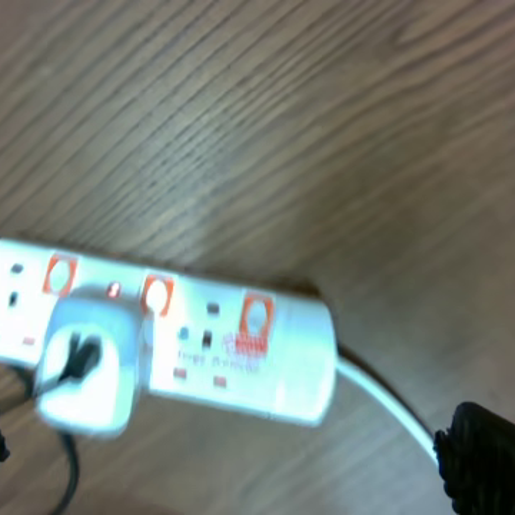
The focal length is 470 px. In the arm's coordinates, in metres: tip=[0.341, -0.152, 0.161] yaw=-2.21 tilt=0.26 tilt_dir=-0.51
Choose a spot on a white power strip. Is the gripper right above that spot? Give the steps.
White power strip: pixel (219, 344)
Where the gripper would land: (238, 262)
Gap right in the image ≈ -0.009 m
Gap up in the image ≈ -0.039 m
Image right, in the arm's axes = (cos(yaw), sin(yaw)) = (cos(-2.21), sin(-2.21)) = (-0.597, -0.803)
Image up, in the arm's axes = (-sin(yaw), cos(yaw)) = (0.803, -0.597)
Move = gap right * image right + gap up * image up = -0.009 * (-0.597, -0.803) + (-0.039) * (0.803, -0.597) = (-0.026, 0.031) m
Target = tip + move = (0.341, -0.152) + (-0.026, 0.031) = (0.315, -0.121) m
Length of the move = sqrt((-0.026)^2 + 0.031^2) = 0.040 m
Lined up (within 0.02 m)? 0.040 >= 0.02, so no
